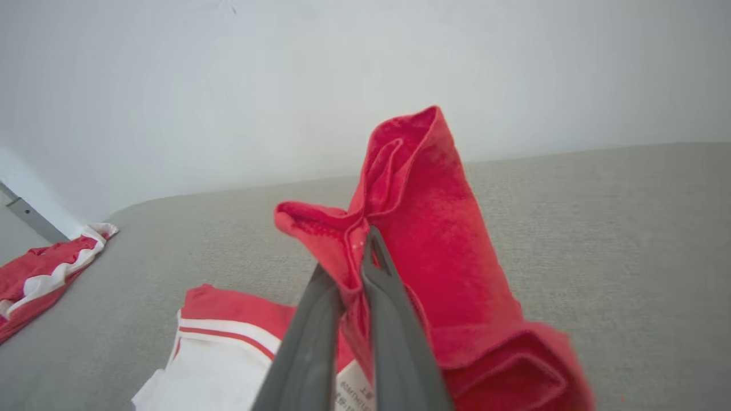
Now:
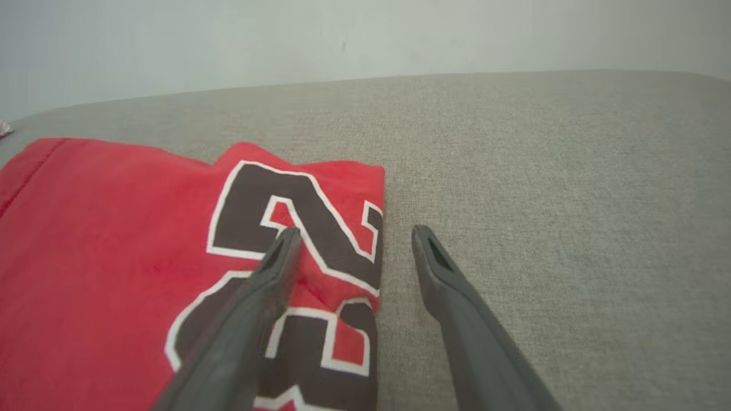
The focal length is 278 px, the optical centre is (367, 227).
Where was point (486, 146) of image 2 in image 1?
[505, 268]
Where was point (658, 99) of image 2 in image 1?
[676, 198]
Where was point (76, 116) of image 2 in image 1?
[168, 217]
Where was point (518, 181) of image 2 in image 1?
[533, 309]
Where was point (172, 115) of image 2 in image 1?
[245, 224]
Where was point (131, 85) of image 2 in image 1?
[204, 174]
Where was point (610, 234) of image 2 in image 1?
[612, 369]
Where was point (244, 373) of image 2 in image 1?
on the gripper
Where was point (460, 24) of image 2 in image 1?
[482, 110]
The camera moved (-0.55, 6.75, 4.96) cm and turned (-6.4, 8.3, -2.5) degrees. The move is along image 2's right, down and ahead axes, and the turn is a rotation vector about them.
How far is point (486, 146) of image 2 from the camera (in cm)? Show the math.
Same point in image 1: (505, 268)
Lens distortion: small
Without the rotation = (505, 268) rotated by (6.4, -8.3, 2.5) degrees = (456, 240)
Parallax in y = 240 - 146 = 94 px
Pixels from centre = 240 - 227 = 13 px
Depth = (focal length × move down - pixels from centre × move ahead) / parallax = (278 × 6.75 - 13 × 4.96) / 94 = (1876.5 - 64.48) / 94 = 1812.02 / 94 = 19.3 cm
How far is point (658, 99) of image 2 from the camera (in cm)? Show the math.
Same point in image 1: (676, 198)
Lens distortion: too large to triangulate
Estimated depth ≈ 22.9 cm
